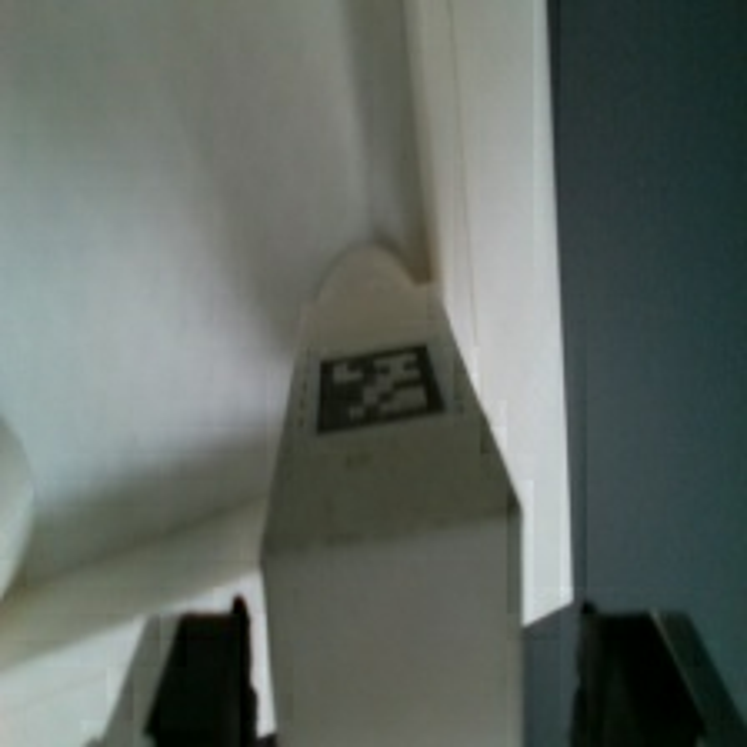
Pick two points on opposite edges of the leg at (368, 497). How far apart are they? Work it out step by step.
Physical size ≈ 3.2 cm
Edges: (270, 499), (514, 495)
Size in the image = √((514 − 270)² + (499 − 495)²) = 244 px
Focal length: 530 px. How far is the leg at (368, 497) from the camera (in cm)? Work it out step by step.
Distance from the camera = focal length × physical size / size in the image = 530 × 3.2 / 244 = 7.0 cm
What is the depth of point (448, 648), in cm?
6.9
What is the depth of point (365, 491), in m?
0.07
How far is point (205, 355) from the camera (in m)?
0.15
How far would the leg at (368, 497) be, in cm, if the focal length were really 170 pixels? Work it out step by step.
Distance from the camera = focal length × physical size / size in the image = 170 × 3.2 / 244 = 2.2 cm
